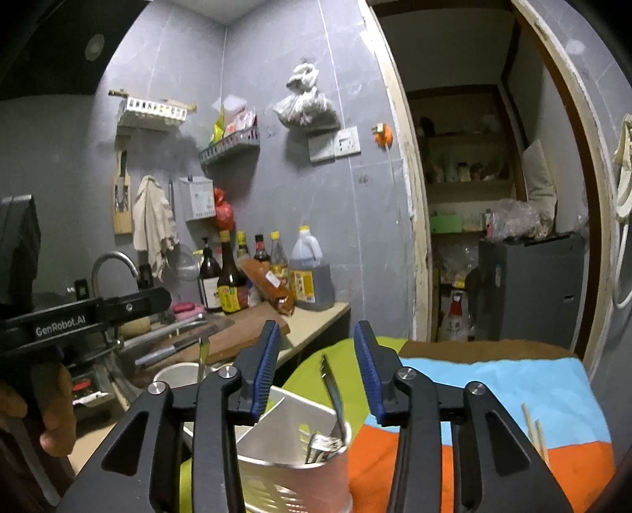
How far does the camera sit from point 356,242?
0.721m

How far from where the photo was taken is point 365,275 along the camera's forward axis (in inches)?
28.49

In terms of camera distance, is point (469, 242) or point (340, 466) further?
point (469, 242)

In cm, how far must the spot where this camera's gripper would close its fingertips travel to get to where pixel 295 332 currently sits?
45.9

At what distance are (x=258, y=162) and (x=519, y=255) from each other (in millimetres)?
1120

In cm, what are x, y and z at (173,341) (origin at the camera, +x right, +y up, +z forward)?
(-37.9, -21.3, 55.7)

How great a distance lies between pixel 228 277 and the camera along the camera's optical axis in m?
0.728

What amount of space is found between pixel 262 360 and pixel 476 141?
2107mm

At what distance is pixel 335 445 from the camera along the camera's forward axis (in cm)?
9.5

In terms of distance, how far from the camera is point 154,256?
66.0 cm

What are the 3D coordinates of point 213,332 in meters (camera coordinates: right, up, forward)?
(-0.244, -0.168, 0.543)

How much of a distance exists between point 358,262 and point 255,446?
632 millimetres

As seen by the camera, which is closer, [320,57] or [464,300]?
[320,57]

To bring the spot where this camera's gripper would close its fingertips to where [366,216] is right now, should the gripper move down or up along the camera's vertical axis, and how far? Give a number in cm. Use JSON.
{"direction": "up", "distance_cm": 17.3}

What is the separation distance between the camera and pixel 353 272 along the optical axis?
0.740m

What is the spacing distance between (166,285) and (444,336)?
5.444ft

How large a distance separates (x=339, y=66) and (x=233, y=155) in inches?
21.12

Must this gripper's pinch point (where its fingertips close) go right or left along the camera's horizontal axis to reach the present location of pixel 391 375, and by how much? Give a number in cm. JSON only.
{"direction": "right", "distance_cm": 2.8}

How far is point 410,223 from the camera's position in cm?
64.1

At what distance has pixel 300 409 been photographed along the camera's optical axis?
15.7 cm

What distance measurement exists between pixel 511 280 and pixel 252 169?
1146 millimetres

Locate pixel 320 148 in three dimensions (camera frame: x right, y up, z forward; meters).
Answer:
(0.022, 0.367, 0.712)

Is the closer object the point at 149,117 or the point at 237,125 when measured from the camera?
the point at 149,117

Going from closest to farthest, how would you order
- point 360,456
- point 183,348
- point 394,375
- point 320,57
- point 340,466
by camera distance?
point 394,375 < point 340,466 < point 360,456 < point 183,348 < point 320,57

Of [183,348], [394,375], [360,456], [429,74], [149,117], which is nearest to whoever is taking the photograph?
[394,375]

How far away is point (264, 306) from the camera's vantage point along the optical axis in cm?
64.8

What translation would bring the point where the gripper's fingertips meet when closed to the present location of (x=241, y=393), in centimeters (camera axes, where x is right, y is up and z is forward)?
(-2.6, -0.8, -5.7)
